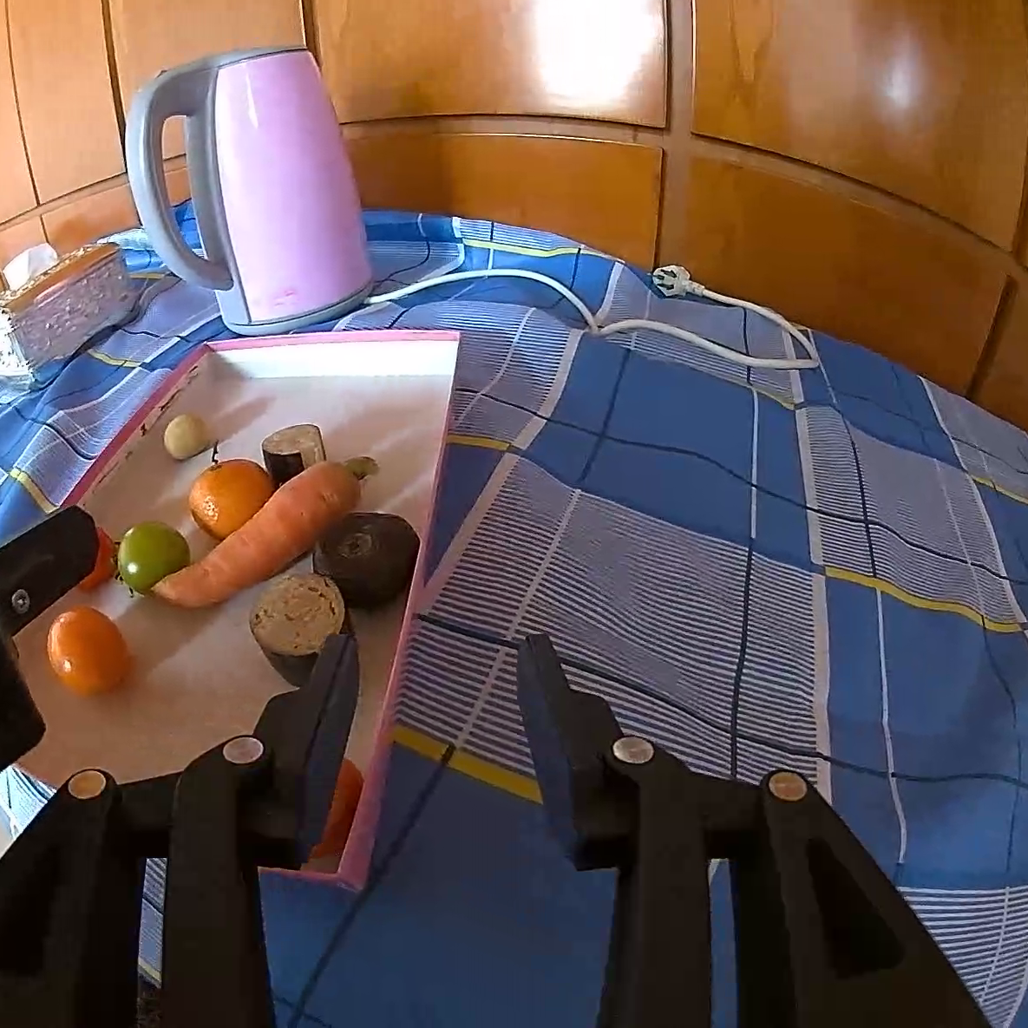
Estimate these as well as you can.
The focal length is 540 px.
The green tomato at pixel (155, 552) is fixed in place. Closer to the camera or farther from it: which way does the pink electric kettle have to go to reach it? closer
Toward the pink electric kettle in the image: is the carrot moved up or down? up
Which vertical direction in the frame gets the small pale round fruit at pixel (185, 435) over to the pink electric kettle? up
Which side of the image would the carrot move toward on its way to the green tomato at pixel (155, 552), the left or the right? left
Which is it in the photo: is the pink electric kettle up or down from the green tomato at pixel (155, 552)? up
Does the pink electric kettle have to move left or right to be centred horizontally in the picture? right
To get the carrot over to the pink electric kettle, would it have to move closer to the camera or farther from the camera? farther
